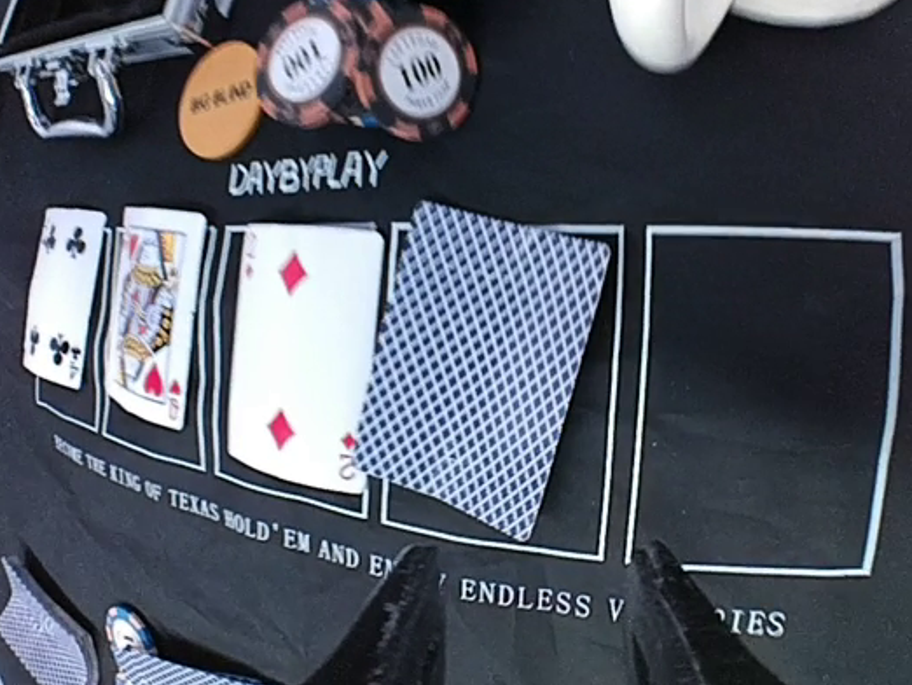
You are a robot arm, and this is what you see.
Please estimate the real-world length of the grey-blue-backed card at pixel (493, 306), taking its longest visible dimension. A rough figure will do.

About 85 mm

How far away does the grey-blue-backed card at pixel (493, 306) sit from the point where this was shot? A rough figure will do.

About 169 mm

